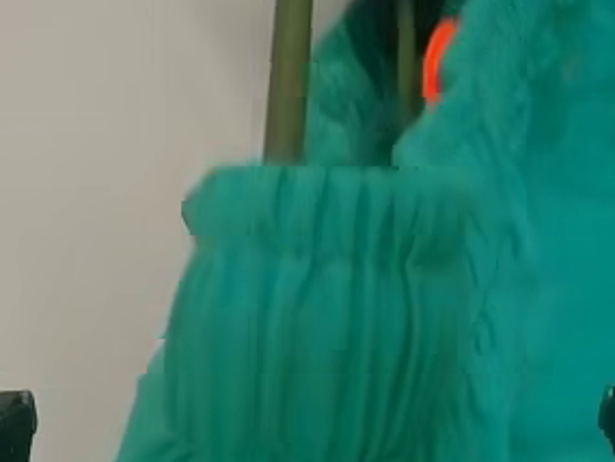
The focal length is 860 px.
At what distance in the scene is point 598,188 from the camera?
0.238 m

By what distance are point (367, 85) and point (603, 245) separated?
7.3 cm

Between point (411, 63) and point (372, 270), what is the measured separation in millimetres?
118

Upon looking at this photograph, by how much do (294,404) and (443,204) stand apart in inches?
1.16

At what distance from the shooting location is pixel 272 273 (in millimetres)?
104

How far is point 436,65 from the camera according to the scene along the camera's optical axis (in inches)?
8.09

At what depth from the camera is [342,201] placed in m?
0.105

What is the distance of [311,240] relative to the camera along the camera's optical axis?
10.4cm

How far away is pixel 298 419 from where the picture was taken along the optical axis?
0.325ft

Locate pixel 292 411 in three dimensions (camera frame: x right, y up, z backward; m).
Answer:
(-0.002, -0.021, -0.099)

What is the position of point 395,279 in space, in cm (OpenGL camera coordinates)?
(1.0, -0.6, -10.4)

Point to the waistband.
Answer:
(326, 329)

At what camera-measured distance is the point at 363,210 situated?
10.5 centimetres

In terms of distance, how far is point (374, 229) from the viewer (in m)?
0.104
